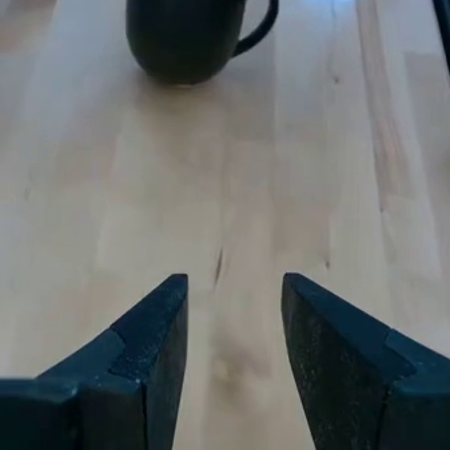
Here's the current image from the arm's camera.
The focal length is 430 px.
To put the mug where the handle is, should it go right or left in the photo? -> Right
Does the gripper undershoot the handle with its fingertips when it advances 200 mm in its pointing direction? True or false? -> True
